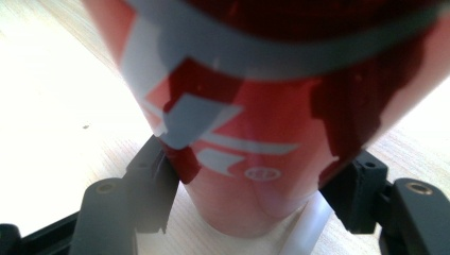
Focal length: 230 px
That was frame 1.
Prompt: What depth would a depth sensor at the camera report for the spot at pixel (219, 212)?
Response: About 0.080 m

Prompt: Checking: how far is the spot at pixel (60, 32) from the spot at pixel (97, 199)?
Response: About 0.231 m

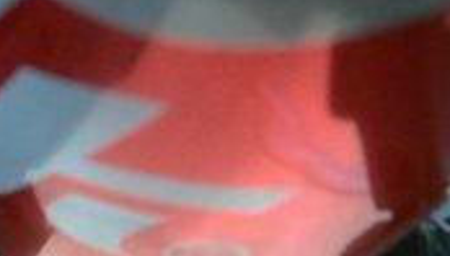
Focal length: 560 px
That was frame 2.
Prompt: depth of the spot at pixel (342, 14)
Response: About 0.038 m

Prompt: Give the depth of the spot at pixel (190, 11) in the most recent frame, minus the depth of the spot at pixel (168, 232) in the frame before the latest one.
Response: -0.088 m

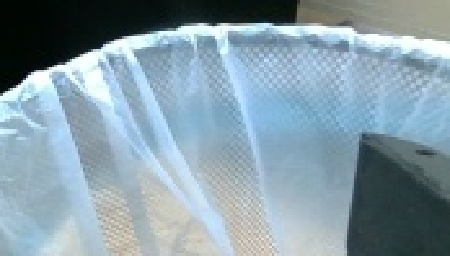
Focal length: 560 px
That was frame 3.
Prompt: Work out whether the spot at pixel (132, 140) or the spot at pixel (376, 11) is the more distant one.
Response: The spot at pixel (376, 11)

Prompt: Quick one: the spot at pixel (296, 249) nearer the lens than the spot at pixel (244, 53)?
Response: No

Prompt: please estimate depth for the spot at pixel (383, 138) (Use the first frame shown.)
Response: About 0.150 m

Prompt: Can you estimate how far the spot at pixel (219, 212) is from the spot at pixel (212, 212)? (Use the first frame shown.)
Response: About 0.005 m

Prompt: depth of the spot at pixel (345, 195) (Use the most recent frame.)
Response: About 0.296 m

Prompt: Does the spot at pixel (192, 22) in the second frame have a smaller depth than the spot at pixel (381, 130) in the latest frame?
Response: Yes

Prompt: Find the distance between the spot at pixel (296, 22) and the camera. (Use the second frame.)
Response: About 0.038 m

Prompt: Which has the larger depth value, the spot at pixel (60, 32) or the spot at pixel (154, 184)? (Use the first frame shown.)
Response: The spot at pixel (60, 32)

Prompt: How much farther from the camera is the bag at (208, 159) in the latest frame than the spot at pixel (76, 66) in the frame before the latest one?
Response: 0.256 m

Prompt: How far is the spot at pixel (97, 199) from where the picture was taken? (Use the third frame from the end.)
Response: About 0.061 m

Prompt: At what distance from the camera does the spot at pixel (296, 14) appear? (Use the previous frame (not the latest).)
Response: About 0.037 m

